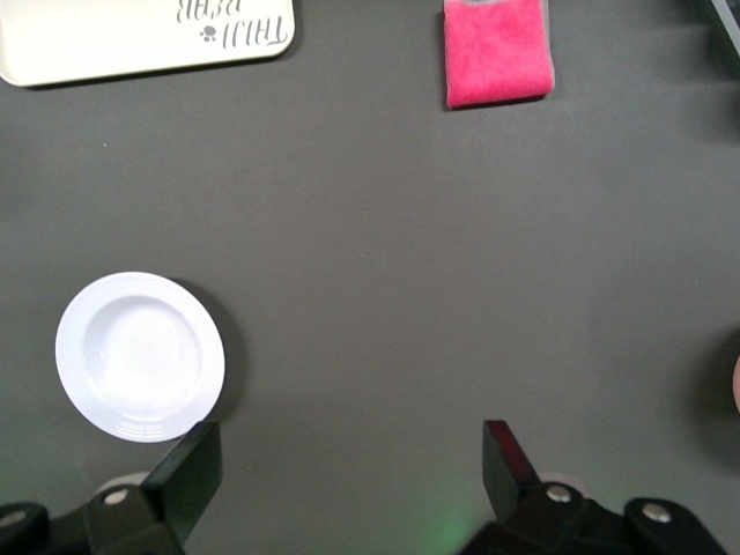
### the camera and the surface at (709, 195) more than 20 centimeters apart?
yes

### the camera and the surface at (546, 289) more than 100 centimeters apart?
no

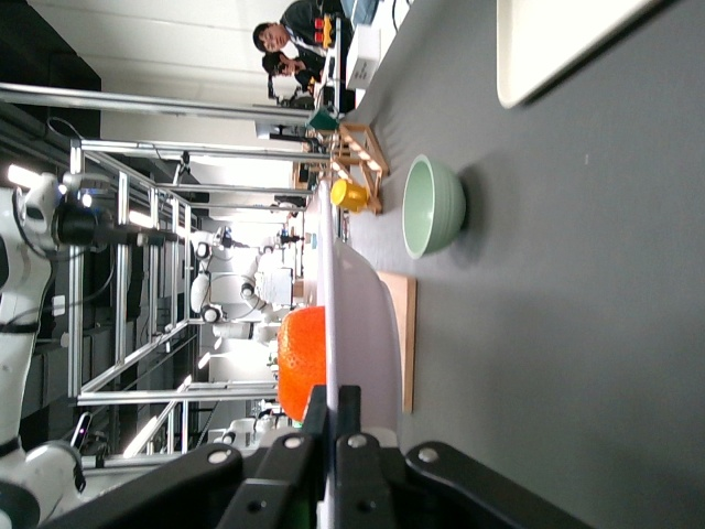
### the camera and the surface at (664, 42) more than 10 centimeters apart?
yes

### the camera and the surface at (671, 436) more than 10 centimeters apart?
yes

